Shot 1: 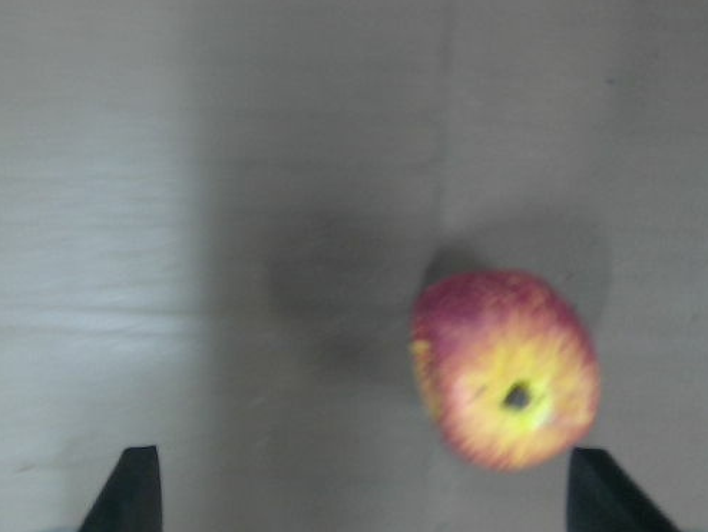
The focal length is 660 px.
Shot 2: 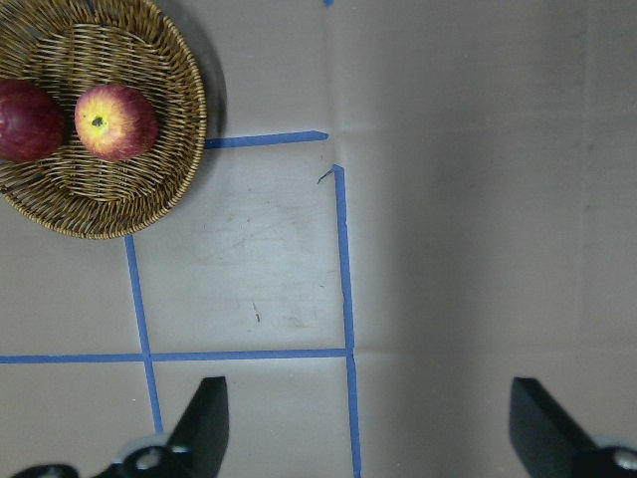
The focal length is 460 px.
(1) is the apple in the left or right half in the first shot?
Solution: Right
